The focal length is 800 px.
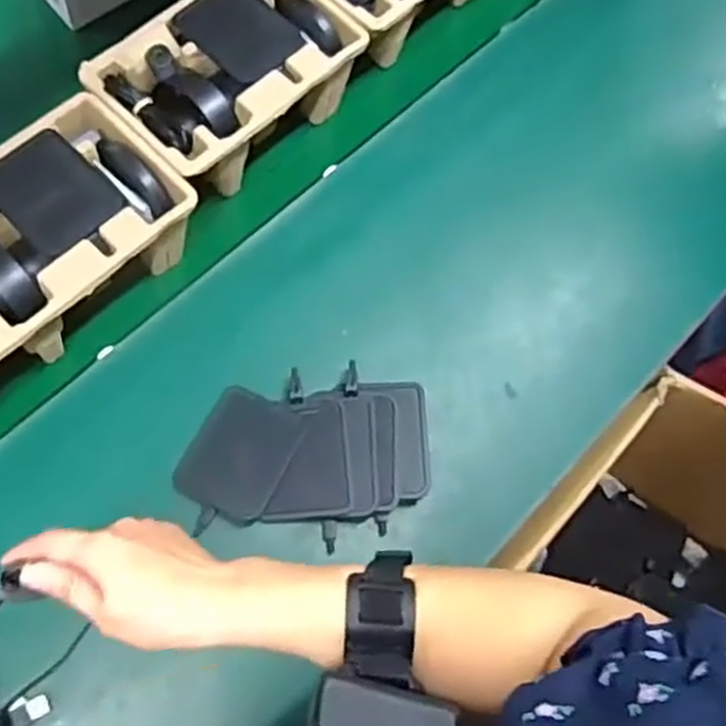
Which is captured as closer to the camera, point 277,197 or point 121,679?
point 121,679

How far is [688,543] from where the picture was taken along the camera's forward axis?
0.892 metres

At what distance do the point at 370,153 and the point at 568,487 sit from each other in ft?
1.205

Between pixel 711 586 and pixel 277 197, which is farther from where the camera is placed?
pixel 711 586

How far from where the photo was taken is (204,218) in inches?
29.30

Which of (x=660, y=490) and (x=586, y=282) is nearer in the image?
(x=586, y=282)

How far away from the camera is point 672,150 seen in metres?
0.825

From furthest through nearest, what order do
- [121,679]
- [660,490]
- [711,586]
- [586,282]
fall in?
[660,490], [711,586], [586,282], [121,679]

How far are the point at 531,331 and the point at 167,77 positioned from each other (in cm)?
39.8

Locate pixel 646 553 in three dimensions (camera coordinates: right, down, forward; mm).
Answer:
(288, 195, 876)

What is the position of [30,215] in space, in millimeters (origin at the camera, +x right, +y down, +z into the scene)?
(-265, -118, 600)

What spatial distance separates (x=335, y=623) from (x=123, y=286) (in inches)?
15.34

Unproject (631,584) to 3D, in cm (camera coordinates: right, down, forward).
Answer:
(26.9, 22.3, 86.5)

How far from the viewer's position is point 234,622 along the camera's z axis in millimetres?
422

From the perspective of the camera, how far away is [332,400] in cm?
67.1

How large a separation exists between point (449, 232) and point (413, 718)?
0.476m

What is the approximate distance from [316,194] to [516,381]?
0.263 meters

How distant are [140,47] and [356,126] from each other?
9.07 inches

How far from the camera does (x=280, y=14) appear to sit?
0.722 meters

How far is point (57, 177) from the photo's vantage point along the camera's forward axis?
618 millimetres

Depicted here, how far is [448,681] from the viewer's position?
405mm

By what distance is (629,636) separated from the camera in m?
0.327

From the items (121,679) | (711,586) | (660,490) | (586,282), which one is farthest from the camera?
(660,490)
